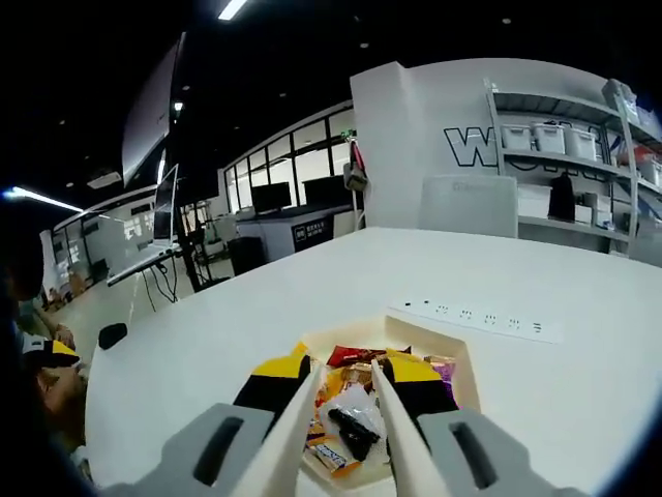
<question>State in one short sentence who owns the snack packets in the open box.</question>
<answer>I can't tell who owns the snack packets from the photo.</answer>
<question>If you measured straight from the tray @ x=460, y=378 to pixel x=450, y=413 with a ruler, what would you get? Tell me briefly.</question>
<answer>156 mm</answer>
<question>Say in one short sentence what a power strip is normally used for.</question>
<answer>It is used to plug several electrical devices into one power source.</answer>
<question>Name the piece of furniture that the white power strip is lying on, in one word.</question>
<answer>Table</answer>
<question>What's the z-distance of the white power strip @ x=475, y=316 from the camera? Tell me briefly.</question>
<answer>Looks like 294 mm.</answer>
